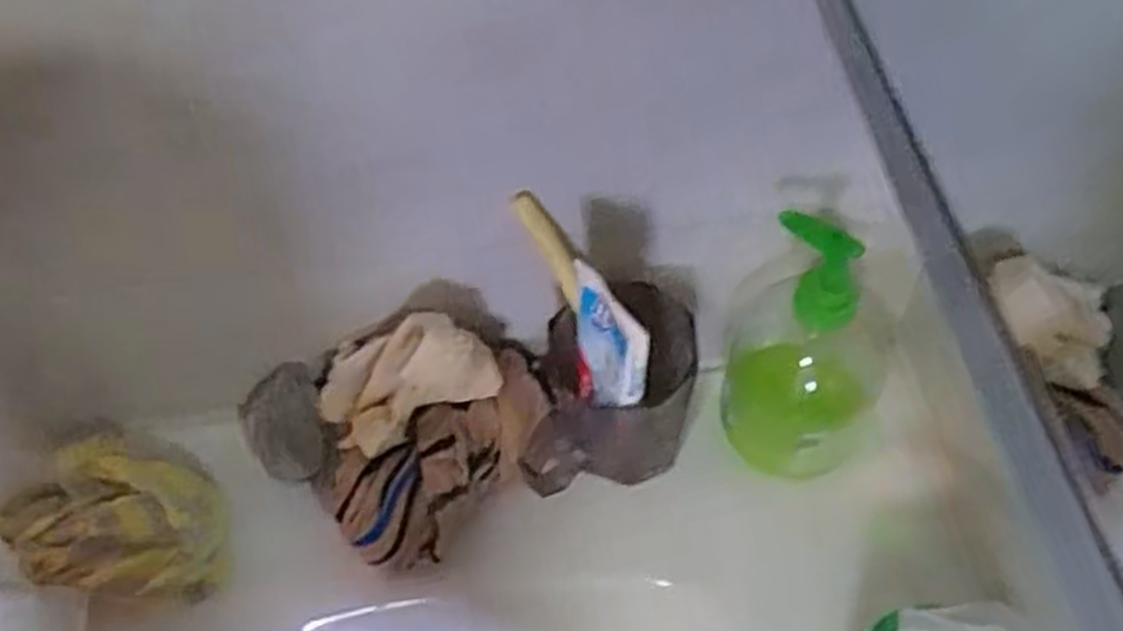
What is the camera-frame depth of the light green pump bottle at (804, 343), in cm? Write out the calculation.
Opposite edges: (825, 216), (790, 477)
True span parallel to the image plane ≈ 13.8 cm
Span in the image = √((825 - 790)² + (477 - 216)²) = 263 px
Focal length ≈ 960 px
Depth = focal length · true span / span in the image = 960 · 13.8 / 263 = 50.4 cm
